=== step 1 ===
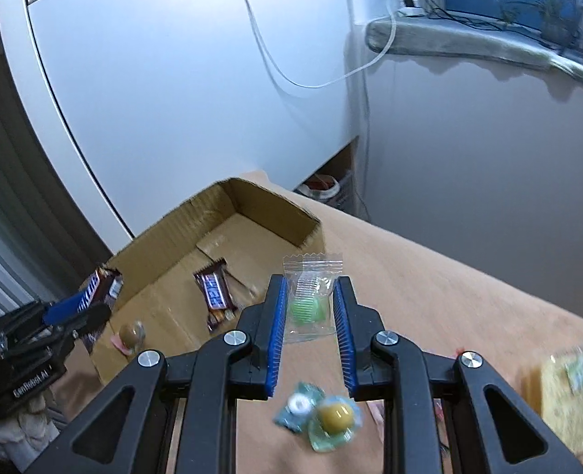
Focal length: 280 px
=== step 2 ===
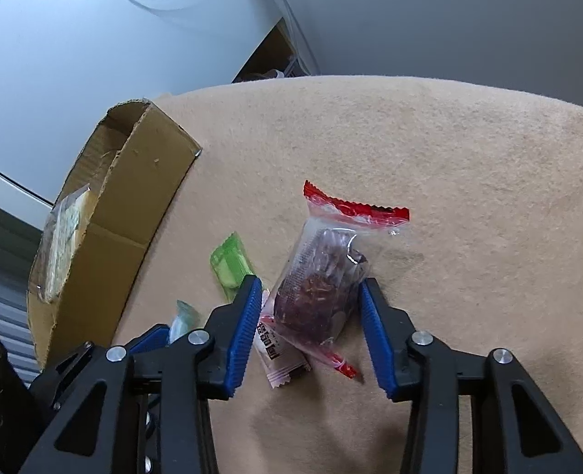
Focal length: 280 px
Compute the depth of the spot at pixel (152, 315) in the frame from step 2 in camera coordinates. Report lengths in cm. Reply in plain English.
That's 18.9 centimeters.
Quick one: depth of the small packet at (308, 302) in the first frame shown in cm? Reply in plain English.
The camera is 11.2 centimeters from the small packet at (308, 302) in the first frame shown.
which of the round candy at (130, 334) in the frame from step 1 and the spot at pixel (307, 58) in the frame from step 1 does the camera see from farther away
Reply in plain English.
The spot at pixel (307, 58) in the frame from step 1 lies farther out.
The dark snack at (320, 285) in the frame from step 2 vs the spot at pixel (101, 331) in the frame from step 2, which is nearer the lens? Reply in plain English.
The dark snack at (320, 285) in the frame from step 2 sits closer.
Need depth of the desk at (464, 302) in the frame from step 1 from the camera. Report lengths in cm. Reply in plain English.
24.1 centimeters or so.
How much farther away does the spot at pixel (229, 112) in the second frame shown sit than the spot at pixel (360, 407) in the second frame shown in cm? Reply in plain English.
Depth difference is 12.1 centimeters.
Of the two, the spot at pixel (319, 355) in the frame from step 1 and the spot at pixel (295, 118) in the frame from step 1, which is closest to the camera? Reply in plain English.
The spot at pixel (319, 355) in the frame from step 1, by the look of it.
